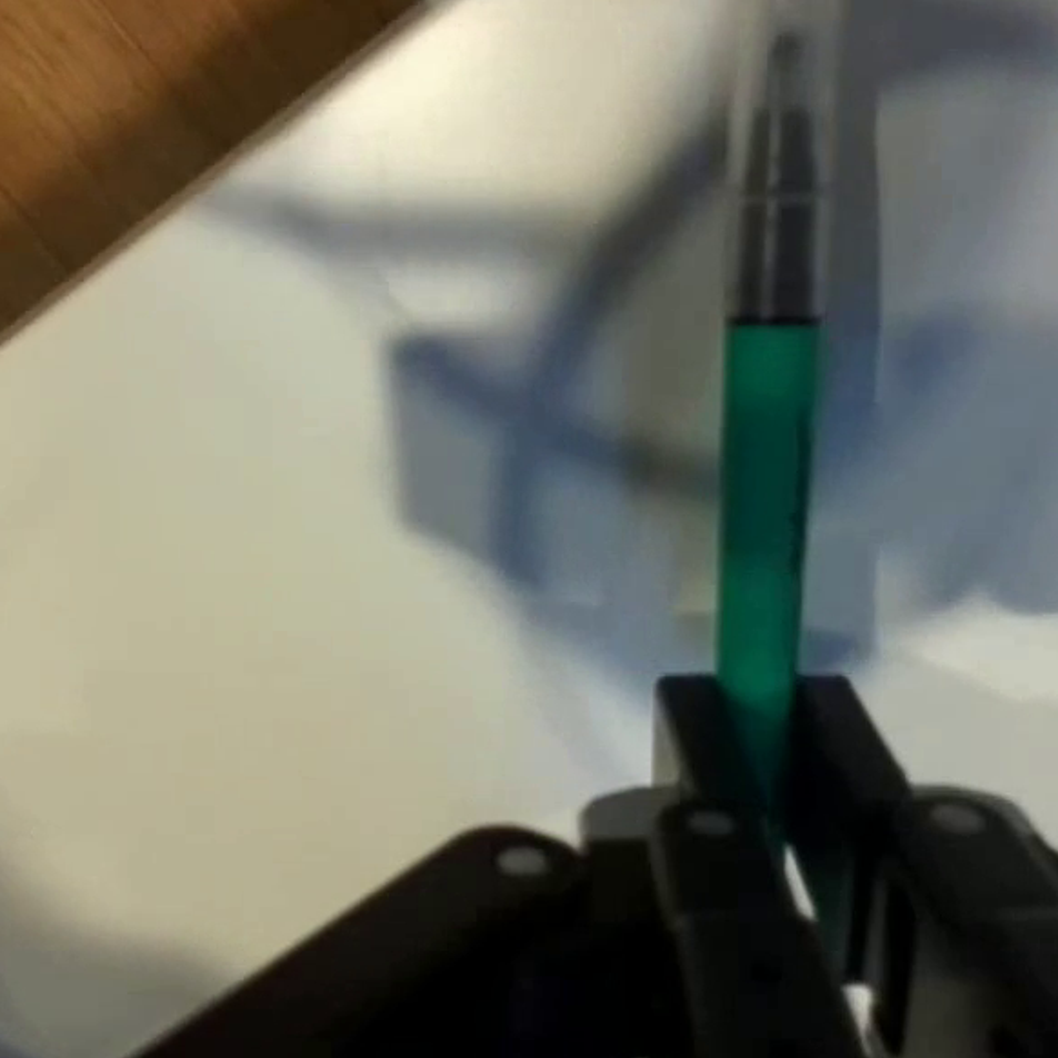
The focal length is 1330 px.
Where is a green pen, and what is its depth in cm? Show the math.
Location: (784, 86)
Edge pixels: (725, 382), (819, 387)
Size in pixels = √((819 - 725)² + (387 - 382)²) = 94 px
Actual size ≈ 1.1 cm
Distance from the camera = focal length · actual size / size in pixels = 1330 · 1.1 / 94 = 15.6 cm
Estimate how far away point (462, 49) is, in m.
0.157
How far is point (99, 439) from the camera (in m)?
0.185
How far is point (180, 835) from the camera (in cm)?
22.2
